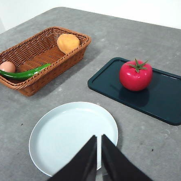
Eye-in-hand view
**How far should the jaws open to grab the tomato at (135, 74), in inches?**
3.1 in

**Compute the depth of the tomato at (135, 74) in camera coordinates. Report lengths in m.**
0.434 m

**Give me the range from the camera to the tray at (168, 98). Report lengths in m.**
0.452 m

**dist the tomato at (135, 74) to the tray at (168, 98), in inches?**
4.0 in

